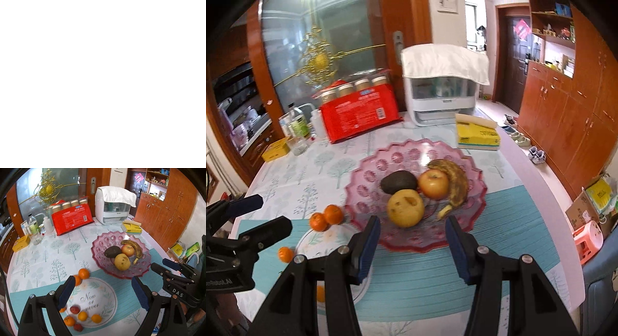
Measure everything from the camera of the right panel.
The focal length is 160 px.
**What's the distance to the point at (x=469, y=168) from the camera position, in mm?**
323 millimetres.

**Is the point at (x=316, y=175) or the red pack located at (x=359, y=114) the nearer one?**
The point at (x=316, y=175).

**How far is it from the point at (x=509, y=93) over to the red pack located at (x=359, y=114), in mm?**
3024 millimetres.

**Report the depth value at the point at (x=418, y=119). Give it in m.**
0.546 metres.

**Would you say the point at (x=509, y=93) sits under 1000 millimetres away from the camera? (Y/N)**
N.

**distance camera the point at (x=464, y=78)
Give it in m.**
0.444 metres.

